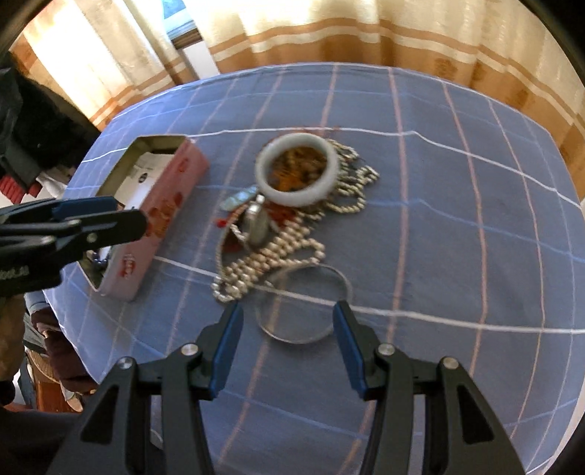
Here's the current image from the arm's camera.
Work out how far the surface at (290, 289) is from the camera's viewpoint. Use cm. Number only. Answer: 17.5
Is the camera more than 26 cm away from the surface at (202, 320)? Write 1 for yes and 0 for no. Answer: 0
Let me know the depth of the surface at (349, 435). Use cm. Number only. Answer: 11.7
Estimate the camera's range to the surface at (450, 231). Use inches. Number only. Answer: 6.5
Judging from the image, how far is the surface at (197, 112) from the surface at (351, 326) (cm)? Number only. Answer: 39.2
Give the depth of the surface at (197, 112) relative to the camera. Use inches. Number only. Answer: 12.8
